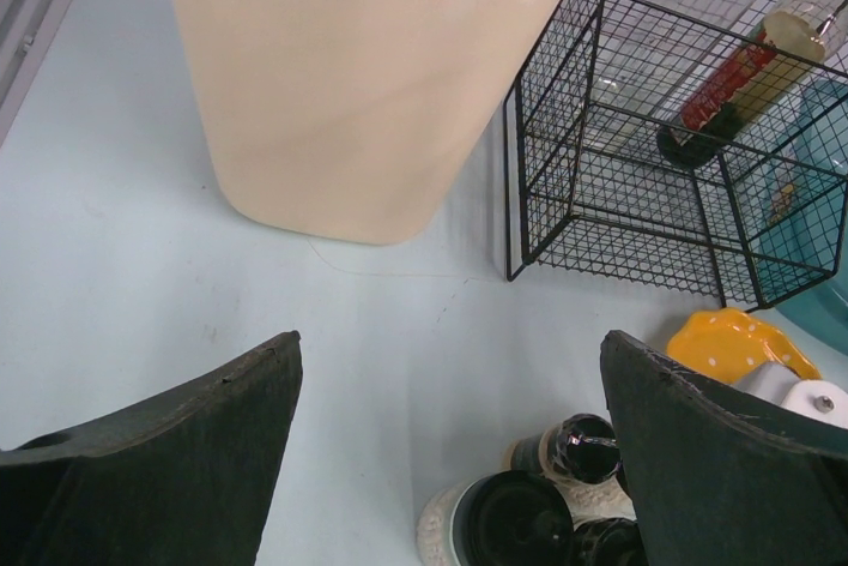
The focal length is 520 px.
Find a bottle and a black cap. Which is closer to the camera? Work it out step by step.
Bottle: pixel (805, 25), depth ≈ 42.3 cm
Black cap: pixel (513, 517), depth ≈ 26.7 cm
Compare the depths: 26.7 < 42.3
Answer: black cap
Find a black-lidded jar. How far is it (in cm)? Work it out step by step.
Position in the image: (573, 455)
Opposite edges: (560, 423), (563, 483)
Span in pixels = √((563 − 560)² + (483 − 423)²) = 60 px
Real span ≈ 3.5 cm
Distance from the camera = focal length × real span ÷ span in pixels = 520 × 3.5 ÷ 60 = 30.3 cm
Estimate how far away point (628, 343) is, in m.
0.128
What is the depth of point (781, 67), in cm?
43.4
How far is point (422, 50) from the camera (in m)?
0.247
